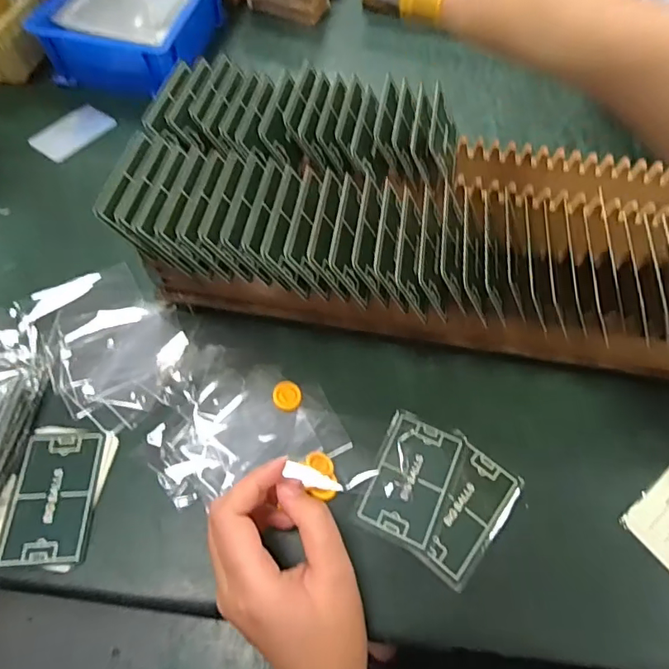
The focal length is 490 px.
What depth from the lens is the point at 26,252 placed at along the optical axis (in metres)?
0.44

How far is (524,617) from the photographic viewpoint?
32.2 cm

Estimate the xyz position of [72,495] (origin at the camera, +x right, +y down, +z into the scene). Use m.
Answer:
(-0.175, 0.108, 0.344)

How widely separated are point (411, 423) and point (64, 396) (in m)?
0.26

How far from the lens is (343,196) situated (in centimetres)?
34.1

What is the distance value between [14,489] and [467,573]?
0.30 m

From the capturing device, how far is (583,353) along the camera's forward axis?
0.37m

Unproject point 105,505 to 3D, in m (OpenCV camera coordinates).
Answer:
(-0.152, 0.113, 0.340)

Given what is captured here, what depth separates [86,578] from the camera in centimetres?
32.2

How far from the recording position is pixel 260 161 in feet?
1.16

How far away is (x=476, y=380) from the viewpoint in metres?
0.39

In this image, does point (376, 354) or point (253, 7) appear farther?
point (253, 7)

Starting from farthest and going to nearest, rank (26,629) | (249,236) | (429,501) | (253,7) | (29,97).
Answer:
1. (26,629)
2. (253,7)
3. (29,97)
4. (429,501)
5. (249,236)

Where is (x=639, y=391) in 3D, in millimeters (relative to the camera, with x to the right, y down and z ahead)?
(240, 44, 382)

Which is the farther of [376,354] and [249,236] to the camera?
[376,354]

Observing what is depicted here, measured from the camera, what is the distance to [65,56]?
49.9 centimetres

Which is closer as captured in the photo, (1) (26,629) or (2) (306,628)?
(2) (306,628)

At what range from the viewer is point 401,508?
0.34m

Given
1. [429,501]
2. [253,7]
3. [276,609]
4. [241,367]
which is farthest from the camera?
[253,7]

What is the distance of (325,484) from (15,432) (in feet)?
0.70

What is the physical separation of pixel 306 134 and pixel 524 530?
326 millimetres

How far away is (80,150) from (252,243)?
309 mm

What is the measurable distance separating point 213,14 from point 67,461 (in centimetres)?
52.4
